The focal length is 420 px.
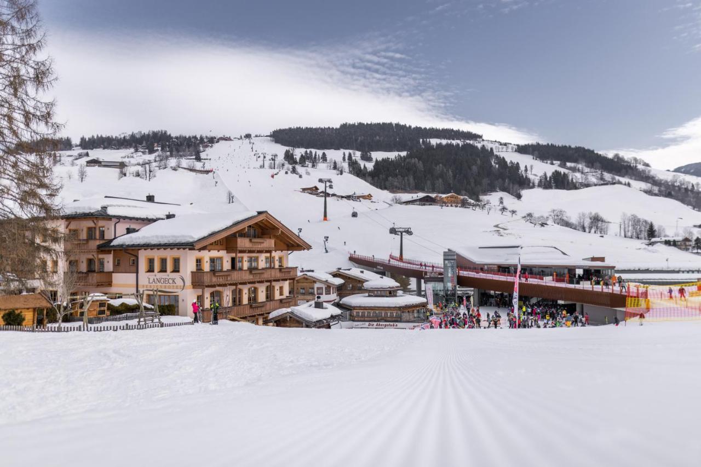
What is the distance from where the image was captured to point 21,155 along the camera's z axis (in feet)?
49.1

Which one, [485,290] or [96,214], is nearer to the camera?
[96,214]

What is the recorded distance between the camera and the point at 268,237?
107 feet

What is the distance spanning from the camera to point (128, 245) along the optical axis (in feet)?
89.9

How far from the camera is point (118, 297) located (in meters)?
26.9

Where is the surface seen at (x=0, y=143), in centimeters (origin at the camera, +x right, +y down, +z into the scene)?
(-1194, -306, 1432)

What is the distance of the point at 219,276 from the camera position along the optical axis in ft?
87.7

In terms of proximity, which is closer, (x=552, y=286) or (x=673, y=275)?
(x=552, y=286)

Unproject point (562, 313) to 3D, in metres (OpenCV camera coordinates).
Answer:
(16.33, 6.15, 32.31)

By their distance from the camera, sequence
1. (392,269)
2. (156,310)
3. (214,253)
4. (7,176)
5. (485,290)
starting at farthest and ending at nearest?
(392,269), (485,290), (214,253), (156,310), (7,176)

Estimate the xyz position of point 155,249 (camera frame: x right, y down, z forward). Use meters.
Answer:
(-12.67, 1.03, 27.25)

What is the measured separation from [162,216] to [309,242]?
1742 inches

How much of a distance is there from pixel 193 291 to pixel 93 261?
937 centimetres

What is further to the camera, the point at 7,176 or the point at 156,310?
the point at 156,310

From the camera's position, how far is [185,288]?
26.2m

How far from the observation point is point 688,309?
24.2m

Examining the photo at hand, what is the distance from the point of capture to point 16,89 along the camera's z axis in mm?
14109

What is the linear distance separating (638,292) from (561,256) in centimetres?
1976

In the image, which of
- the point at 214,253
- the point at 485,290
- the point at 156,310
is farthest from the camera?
the point at 485,290

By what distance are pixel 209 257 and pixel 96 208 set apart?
10399 mm

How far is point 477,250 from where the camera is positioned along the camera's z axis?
5462cm

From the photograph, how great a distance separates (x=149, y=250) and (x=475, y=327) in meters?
22.8

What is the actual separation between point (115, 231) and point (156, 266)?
613cm
